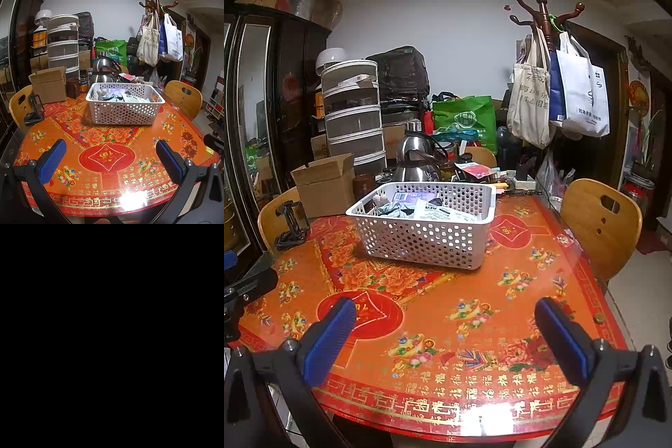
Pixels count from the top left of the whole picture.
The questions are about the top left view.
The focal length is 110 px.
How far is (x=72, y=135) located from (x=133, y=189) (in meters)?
0.292

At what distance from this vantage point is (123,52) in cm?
115.6

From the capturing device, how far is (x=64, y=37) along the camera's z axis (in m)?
0.562

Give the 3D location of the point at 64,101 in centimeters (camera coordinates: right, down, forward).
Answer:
(-29.0, -6.2, 60.6)

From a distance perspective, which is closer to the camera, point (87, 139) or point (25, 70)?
point (87, 139)

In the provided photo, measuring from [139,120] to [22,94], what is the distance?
29.38 inches

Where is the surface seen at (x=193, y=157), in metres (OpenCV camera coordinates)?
(0.308, 0.176, 0.286)

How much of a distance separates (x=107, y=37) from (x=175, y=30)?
0.953 m

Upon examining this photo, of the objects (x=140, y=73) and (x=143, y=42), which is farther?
(x=140, y=73)

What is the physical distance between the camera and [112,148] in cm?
34.9

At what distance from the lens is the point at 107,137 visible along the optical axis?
0.391 m

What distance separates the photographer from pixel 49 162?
72mm

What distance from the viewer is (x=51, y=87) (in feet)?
1.732

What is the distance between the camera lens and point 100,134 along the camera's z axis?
0.399m

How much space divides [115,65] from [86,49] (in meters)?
0.588

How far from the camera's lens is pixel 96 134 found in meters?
0.400

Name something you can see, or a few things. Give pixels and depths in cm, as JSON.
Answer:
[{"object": "table", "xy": [131, 138], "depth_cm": 38.8}, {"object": "basket", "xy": [124, 110], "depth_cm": 38.4}]

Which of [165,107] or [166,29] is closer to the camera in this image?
[165,107]
